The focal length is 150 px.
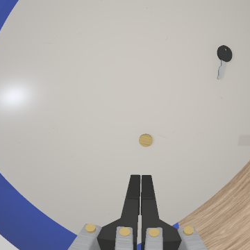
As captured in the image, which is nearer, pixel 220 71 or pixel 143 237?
pixel 143 237

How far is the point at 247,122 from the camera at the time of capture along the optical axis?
168 mm

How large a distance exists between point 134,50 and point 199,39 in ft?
0.283

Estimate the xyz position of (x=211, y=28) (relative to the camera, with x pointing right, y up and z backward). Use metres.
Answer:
(0.112, 0.130, -0.141)

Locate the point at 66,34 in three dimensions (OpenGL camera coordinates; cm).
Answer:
(-8.3, 12.5, -16.7)

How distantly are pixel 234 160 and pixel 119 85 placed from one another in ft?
0.691

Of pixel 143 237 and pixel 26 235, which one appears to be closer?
pixel 143 237

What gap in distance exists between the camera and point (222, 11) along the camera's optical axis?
0.426ft

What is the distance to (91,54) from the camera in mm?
172

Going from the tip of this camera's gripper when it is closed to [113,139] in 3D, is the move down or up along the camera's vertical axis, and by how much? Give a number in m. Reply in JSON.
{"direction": "up", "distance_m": 0.023}

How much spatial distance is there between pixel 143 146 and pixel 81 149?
0.093m

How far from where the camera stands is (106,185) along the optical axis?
22.3cm

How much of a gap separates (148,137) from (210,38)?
6.26 inches

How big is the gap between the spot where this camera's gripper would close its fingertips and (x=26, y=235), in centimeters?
283.4

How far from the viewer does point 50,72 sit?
7.26 inches

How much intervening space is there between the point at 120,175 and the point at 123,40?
18.8cm

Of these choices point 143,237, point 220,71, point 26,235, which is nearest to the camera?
point 143,237

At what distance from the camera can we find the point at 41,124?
0.682 feet

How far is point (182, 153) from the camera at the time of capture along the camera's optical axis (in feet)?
0.634

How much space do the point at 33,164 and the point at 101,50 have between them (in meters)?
0.227

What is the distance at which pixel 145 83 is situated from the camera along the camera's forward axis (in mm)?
174

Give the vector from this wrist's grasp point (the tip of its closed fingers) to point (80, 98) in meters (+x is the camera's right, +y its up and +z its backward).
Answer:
(-0.071, 0.078, -0.090)

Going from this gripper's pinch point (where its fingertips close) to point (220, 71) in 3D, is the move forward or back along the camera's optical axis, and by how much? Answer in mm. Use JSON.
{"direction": "forward", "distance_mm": 54}

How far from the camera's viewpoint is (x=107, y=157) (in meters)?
0.208

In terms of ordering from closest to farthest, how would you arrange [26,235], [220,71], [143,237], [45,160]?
1. [143,237]
2. [220,71]
3. [45,160]
4. [26,235]

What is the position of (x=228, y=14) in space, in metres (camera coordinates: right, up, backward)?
(0.142, 0.160, -0.129)
